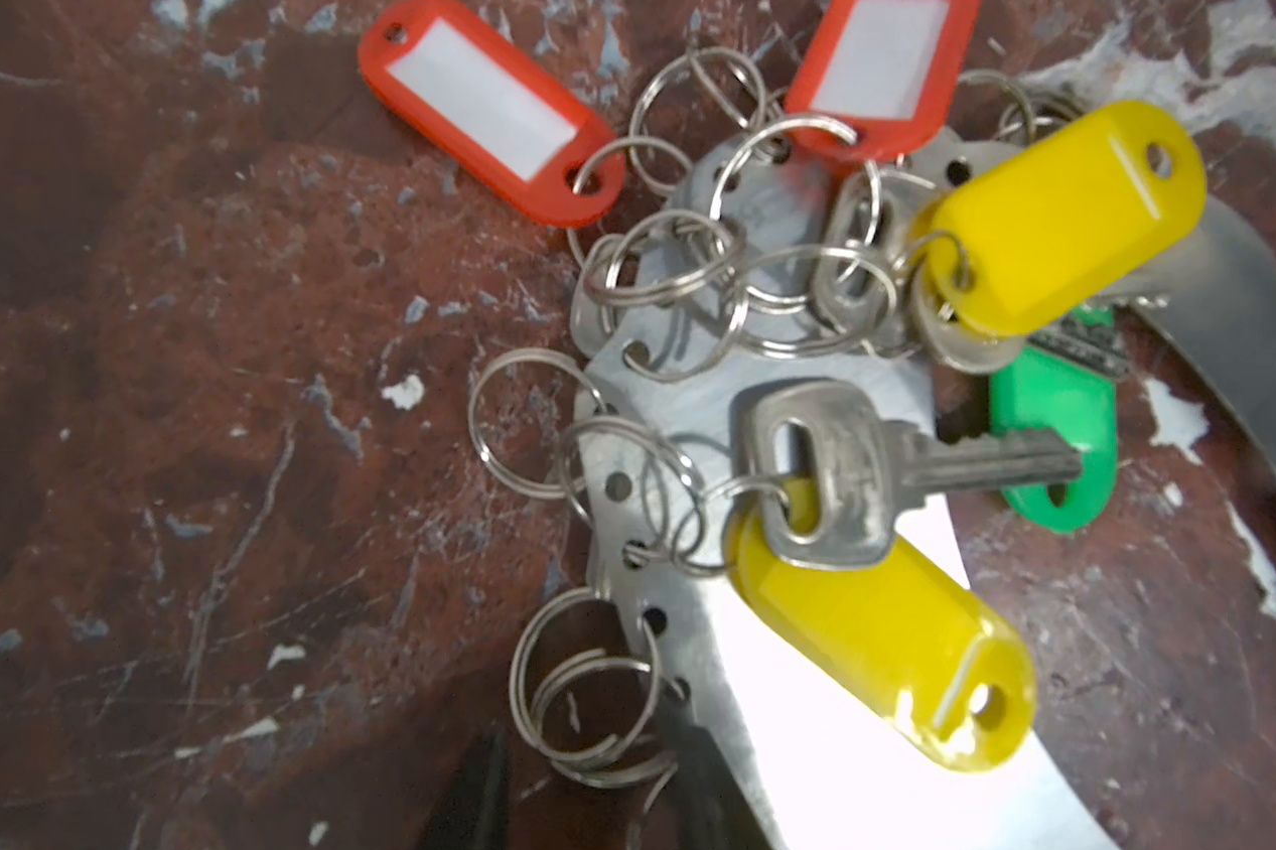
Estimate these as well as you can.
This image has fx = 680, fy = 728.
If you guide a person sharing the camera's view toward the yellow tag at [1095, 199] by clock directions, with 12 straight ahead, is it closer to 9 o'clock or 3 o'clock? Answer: 3 o'clock
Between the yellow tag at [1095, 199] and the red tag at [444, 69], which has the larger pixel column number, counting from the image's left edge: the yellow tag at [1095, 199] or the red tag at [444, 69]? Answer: the yellow tag
